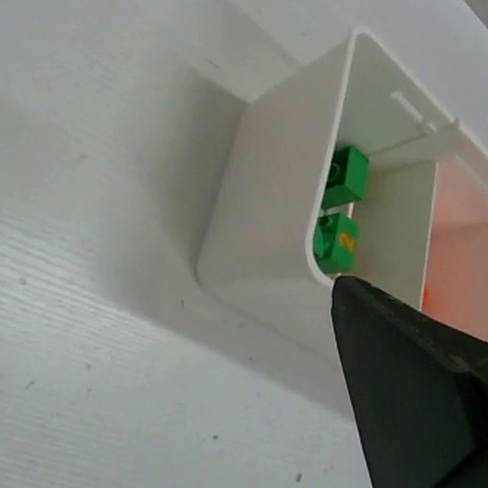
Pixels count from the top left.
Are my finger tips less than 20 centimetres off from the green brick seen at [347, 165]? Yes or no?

No

